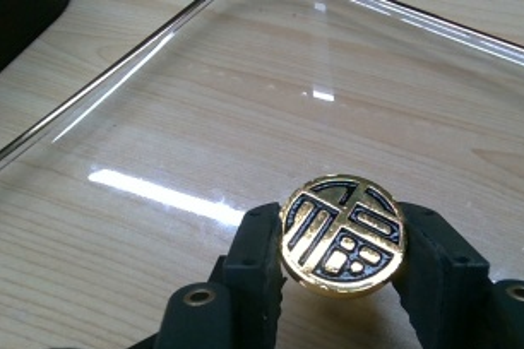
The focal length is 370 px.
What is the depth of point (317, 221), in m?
0.090
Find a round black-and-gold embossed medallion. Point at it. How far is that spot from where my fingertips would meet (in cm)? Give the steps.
Where the fingertips would meet: pixel (335, 226), depth ≈ 11.2 cm
Round black-and-gold embossed medallion: pixel (343, 228), depth ≈ 8.8 cm
Ahead = object depth − fingertip depth = 8.8 − 11.2 = -2.4 cm
Right of the fingertips ≈ 0.0 cm
Down from the fingertips ≈ -0.1 cm
Distance = √(ahead² + right² + down²) = √((-2.4)² + 0.0² + (-0.1)²) = 2.4 cm
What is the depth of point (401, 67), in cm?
17.5
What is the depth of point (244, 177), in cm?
14.6
